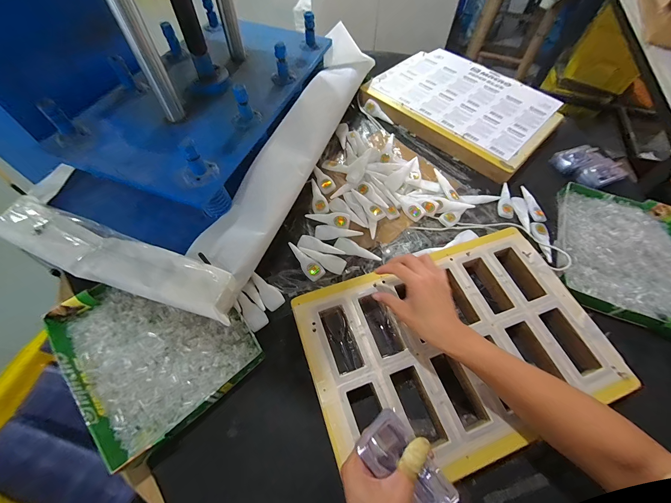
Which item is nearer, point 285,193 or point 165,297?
point 165,297

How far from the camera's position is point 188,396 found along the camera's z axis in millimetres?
390

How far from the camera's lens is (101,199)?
465mm

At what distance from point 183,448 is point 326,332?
9.22 inches

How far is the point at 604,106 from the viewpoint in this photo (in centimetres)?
183.2

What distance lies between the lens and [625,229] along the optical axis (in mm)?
531

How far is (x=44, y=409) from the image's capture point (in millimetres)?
580

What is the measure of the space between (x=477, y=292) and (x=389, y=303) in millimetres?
155

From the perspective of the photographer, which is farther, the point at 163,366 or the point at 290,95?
the point at 290,95

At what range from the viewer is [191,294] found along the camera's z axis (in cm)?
39.7

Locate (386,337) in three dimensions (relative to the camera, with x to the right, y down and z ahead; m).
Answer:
(0.074, 0.124, 0.417)

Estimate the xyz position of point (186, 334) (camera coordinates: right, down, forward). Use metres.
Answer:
(-0.221, 0.123, 0.428)

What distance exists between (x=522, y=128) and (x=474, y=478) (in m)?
0.688

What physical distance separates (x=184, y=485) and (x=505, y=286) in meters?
0.528

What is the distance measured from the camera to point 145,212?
44.8 cm

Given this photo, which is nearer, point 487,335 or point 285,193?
point 487,335

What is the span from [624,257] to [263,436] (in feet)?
2.193

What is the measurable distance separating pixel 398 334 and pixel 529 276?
9.73 inches

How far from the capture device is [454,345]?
340 millimetres

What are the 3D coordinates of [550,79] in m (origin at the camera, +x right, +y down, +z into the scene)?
(1.498, -1.202, 2.006)

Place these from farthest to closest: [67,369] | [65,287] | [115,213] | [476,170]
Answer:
[476,170] > [65,287] > [115,213] > [67,369]

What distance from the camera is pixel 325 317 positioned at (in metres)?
0.426

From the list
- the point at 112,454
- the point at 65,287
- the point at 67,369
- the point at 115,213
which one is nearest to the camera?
the point at 112,454
